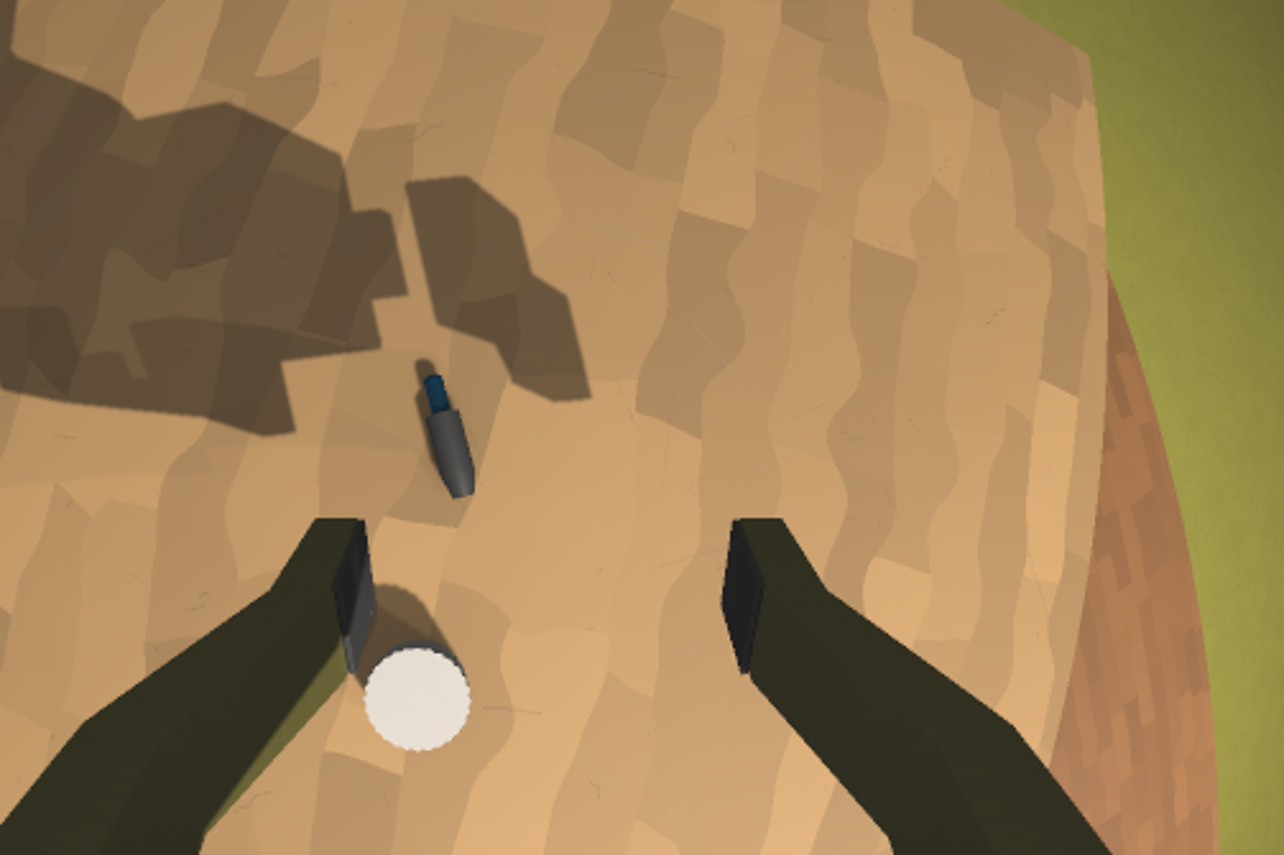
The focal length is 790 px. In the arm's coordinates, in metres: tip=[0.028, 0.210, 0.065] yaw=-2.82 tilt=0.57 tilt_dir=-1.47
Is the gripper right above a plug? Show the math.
Plug: pixel (447, 440)
Spot straight below the gripper: (518, 558)
Error right in the image ≈ -0.020 m
Error up in the image ≈ 0.032 m
Image right, in the arm's axes = (cos(yaw), sin(yaw)) = (cos(-2.82), sin(-2.82)) = (-0.949, -0.316)
Image up, in the arm's axes = (-sin(yaw), cos(yaw)) = (0.316, -0.949)
Move = error right × image right + error up × image up = -0.020 × (-0.949, -0.316) + 0.032 × (0.316, -0.949) = (0.029, -0.024) m
Target = tip + move = (0.028, 0.210) + (0.029, -0.024) = (0.057, 0.186) m
Length of the move = √(0.029² + (-0.024)²) = 0.038 m
Lined up (within 0.02 m)? 0.038 ≥ 0.02, so no
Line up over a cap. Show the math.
Cap: pixel (417, 695)
Spot straight below the gripper: (518, 558)
Error right in the image ≈ -0.027 m
Error up in the image ≈ -0.034 m
Image right, in the arm's axes = (cos(yaw), sin(yaw)) = (cos(-2.82), sin(-2.82)) = (-0.949, -0.316)
Image up, in the arm's axes = (-sin(yaw), cos(yaw)) = (0.316, -0.949)
Move = error right × image right + error up × image up = -0.027 × (-0.949, -0.316) + (-0.034) × (0.316, -0.949) = (0.015, 0.041) m
Target = tip + move = (0.028, 0.210) + (0.015, 0.041) = (0.043, 0.251) m
Length of the move = √(0.015² + 0.041²) = 0.044 m
Lined up before the move (within 0.02 m)? 0.044 ≥ 0.02, so no
